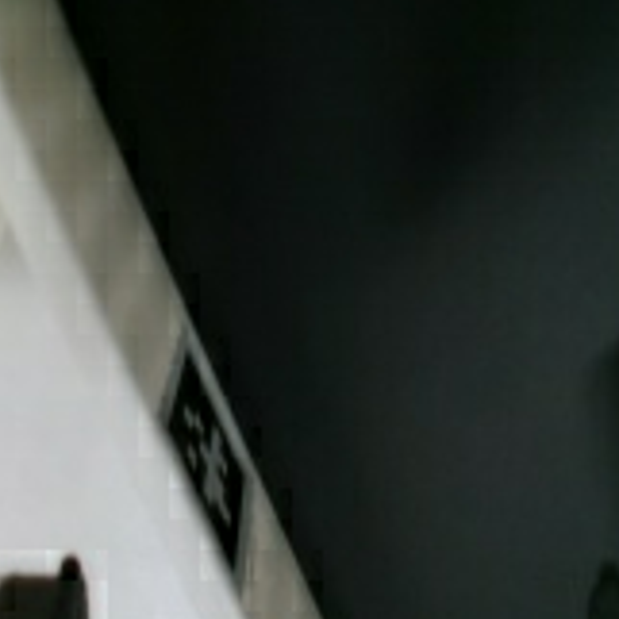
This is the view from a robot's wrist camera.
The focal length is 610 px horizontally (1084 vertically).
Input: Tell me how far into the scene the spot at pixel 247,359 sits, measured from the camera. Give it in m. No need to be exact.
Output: 0.13
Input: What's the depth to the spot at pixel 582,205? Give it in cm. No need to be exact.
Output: 12
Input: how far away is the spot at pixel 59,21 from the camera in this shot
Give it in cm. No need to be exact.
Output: 11
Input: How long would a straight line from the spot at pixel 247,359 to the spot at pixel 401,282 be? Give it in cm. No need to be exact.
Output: 3
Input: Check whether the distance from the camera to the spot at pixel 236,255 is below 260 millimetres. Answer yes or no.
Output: yes
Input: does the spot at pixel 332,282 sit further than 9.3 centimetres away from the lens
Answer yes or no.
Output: yes
